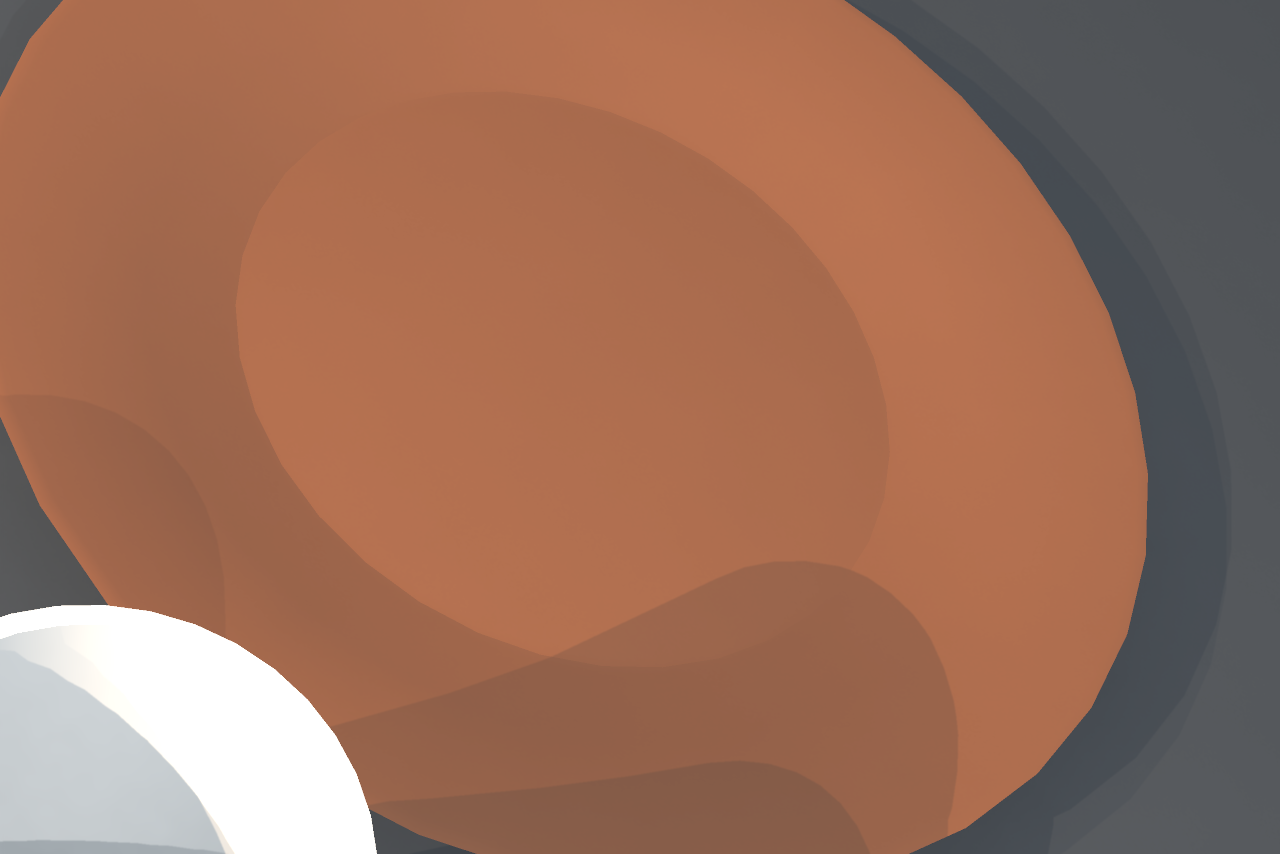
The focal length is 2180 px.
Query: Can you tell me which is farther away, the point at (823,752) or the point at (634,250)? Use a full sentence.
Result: Out of the point at (823,752) and the point at (634,250), the one further from the camera is the point at (634,250).
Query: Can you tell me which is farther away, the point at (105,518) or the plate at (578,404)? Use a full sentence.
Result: Out of the point at (105,518) and the plate at (578,404), the one further from the camera is the plate at (578,404).
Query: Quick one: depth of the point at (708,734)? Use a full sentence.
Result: Seen from the camera, the point at (708,734) lies at a depth of 43.3 cm.
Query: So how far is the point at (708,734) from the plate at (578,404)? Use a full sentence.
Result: The direct distance between the point at (708,734) and the plate at (578,404) works out to 8.2 cm.
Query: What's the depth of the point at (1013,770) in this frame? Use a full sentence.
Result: The estimated depth of the point at (1013,770) from the camera is 43.8 cm.
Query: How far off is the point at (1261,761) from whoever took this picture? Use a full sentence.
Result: Along the camera's viewing axis, the point at (1261,761) is 49.4 cm out.
